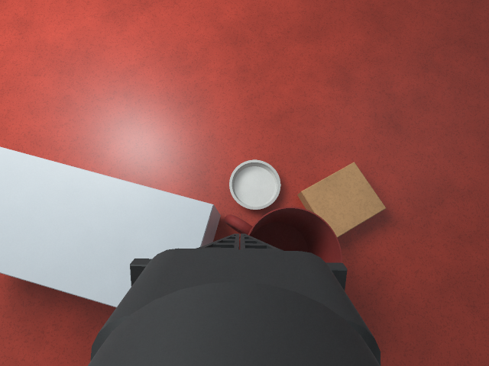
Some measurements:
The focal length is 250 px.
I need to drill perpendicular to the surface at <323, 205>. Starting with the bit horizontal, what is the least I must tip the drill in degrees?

90°

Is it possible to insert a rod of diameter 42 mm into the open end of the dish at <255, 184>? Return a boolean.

true

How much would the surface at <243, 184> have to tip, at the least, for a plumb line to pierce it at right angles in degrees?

0°

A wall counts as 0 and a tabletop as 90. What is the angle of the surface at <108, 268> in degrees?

90°

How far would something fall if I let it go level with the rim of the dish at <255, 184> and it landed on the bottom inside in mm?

9 mm

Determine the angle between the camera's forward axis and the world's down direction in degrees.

14°

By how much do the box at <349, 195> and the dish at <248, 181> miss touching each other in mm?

24 mm

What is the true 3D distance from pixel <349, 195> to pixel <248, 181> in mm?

125 mm

